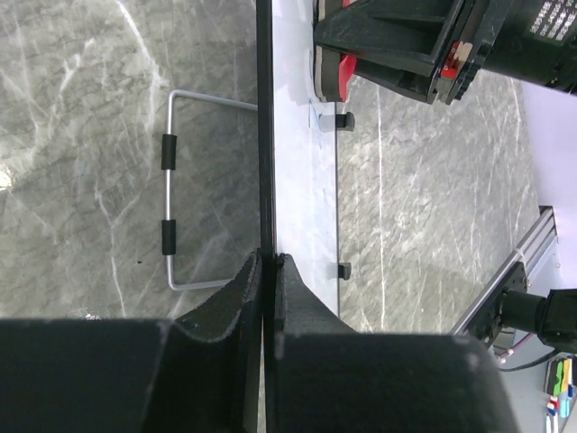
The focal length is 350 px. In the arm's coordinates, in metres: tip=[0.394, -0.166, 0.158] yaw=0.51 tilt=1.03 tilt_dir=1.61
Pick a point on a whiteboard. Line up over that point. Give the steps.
Whiteboard: at (305, 135)
Spot straight below the gripper: (166, 238)
Error right in the picture ≈ 0.037 m
Error up in the picture ≈ 0.063 m
Picture right, in the arm's axes = (cos(yaw), sin(yaw)) = (cos(0.51), sin(0.51)) = (0.873, 0.488)
Picture up, in the arm's axes = (-sin(yaw), cos(yaw)) = (-0.488, 0.873)
Move = error right · picture right + error up · picture up = 0.037 · (0.873, 0.488) + 0.063 · (-0.488, 0.873) = (0.002, 0.073) m
Goal = tip + move = (0.394, -0.166) + (0.002, 0.073) = (0.396, -0.093) m
Length of the move = √(0.002² + 0.073²) = 0.073 m
Lined up already (within 0.02 m)? 0.073 ≥ 0.02, so no
